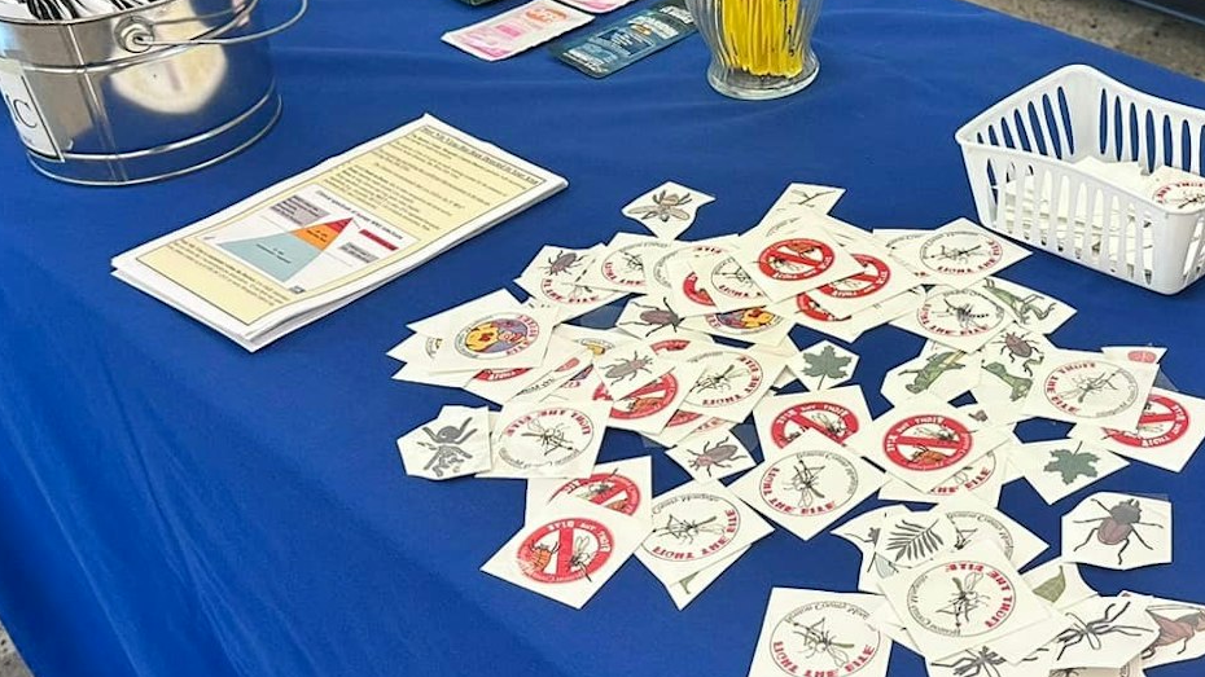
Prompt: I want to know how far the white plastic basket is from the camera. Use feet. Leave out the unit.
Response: 4.5

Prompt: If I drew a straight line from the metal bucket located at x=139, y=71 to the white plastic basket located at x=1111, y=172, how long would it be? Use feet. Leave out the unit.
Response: 2.1

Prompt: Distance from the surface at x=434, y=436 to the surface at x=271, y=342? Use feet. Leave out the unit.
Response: 0.5

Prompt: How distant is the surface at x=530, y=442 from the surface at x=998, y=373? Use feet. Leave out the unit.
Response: 0.9

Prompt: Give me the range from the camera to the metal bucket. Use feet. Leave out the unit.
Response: 4.7

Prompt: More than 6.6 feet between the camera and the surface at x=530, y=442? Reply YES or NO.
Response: NO.

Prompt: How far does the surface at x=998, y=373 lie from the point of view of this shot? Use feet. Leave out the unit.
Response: 4.1

